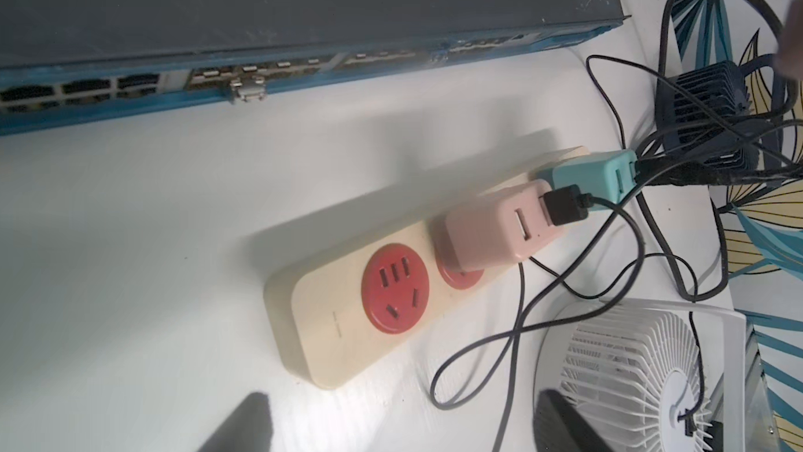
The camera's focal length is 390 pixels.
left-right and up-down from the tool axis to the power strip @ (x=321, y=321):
Left by 0.031 m / down by 0.026 m.
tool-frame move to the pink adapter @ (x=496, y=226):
Right by 0.039 m / up by 0.003 m / forward by 0.071 m.
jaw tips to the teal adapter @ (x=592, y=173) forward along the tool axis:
0.129 m.
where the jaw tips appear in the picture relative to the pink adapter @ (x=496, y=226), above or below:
Below.
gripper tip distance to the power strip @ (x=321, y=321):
0.066 m.
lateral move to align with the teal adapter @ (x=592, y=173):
Right by 0.104 m.
